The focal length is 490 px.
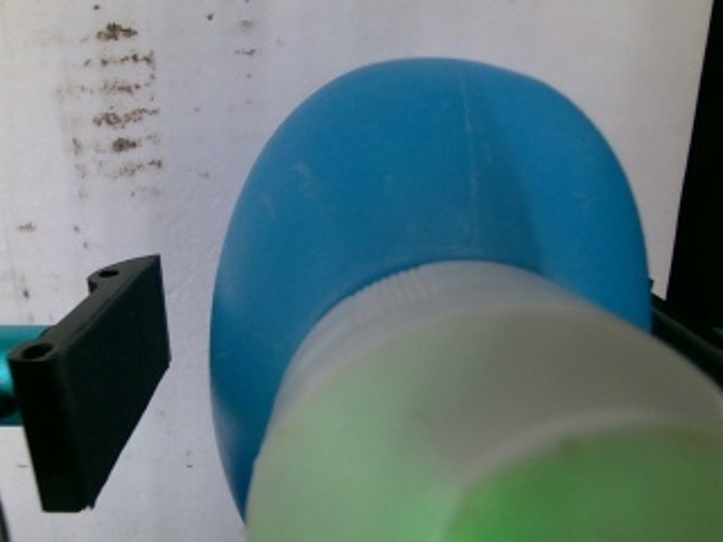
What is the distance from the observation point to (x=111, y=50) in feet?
0.64

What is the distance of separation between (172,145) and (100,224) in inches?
1.94

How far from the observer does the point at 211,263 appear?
0.714ft

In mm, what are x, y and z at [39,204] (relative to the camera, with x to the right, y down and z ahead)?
(-144, -30, 207)

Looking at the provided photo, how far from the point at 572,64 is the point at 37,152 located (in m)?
0.23

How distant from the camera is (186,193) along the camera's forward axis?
0.21 metres

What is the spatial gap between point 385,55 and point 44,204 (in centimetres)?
16.2

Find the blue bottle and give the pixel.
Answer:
(425, 226)

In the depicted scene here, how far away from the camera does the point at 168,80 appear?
198mm

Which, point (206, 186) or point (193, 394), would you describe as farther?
point (193, 394)

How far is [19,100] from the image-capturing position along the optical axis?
19.6cm

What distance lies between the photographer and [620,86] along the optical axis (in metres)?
0.21

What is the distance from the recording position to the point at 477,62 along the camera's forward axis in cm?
20.4

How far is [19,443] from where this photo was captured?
0.23m

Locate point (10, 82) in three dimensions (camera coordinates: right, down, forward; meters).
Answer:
(-0.150, -0.081, 0.195)

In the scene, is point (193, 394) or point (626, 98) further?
point (193, 394)
